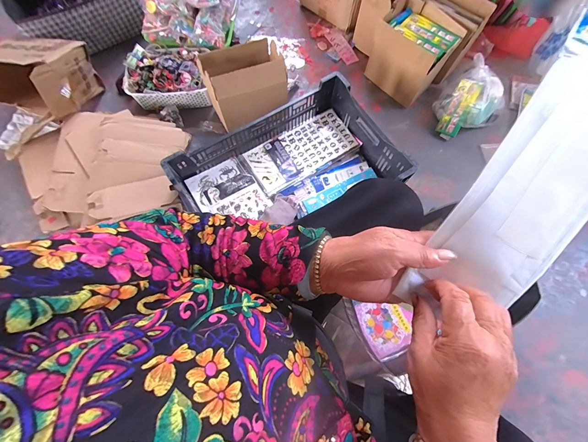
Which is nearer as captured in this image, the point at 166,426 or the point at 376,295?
the point at 166,426

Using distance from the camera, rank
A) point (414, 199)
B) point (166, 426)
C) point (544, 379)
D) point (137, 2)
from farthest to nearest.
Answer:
point (137, 2)
point (544, 379)
point (414, 199)
point (166, 426)

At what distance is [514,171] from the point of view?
231 millimetres

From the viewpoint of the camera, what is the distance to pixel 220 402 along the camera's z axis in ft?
0.563

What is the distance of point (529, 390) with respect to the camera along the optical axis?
0.749 meters

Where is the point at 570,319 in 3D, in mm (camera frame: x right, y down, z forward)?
(834, 296, 809)

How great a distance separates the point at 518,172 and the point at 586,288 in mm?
979

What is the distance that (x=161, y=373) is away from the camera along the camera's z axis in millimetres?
159

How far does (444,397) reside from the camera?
0.199m

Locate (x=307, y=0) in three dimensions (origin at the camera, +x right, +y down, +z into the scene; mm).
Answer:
(55, -925, 1129)

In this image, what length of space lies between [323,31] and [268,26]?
0.233 meters

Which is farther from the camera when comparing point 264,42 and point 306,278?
point 264,42

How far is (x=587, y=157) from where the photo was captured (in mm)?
227

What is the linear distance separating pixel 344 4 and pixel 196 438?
132.5 cm

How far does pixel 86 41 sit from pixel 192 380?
1341 mm

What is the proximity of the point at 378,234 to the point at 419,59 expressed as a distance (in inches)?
34.01

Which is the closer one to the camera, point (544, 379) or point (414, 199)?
point (414, 199)

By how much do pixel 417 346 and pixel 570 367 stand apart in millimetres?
930

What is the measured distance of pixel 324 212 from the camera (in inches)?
17.36

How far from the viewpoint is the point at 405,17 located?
90.2 cm

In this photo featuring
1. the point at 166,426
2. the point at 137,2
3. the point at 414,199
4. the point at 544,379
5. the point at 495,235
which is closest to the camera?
the point at 166,426

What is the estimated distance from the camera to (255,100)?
0.871 m

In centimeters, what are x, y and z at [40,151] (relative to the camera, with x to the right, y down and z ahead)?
(-86.9, -23.9, 91.9)
